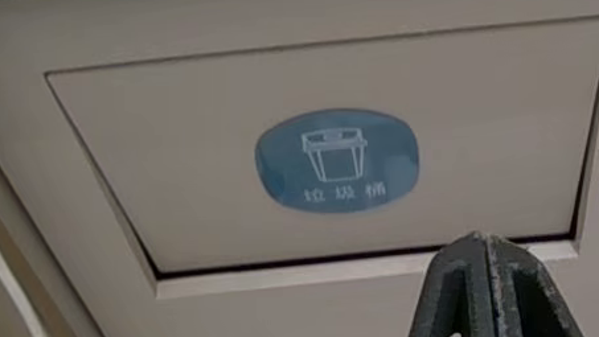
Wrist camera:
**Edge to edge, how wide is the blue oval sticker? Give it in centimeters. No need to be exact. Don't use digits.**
ten centimetres

